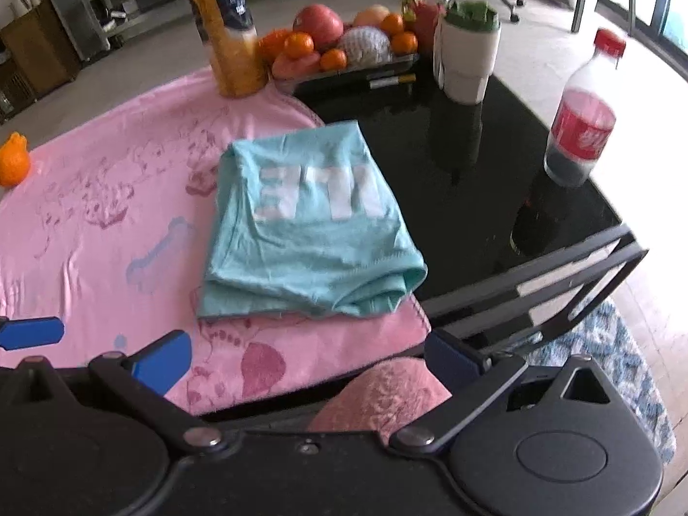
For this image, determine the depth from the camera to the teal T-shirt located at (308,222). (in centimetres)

39.8

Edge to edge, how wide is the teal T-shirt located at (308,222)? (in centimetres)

21.9

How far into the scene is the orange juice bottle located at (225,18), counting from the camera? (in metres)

0.469

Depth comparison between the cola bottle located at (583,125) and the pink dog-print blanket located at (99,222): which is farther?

pink dog-print blanket

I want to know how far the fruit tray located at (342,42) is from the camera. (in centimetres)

52.2

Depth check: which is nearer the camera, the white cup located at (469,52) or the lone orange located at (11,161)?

white cup

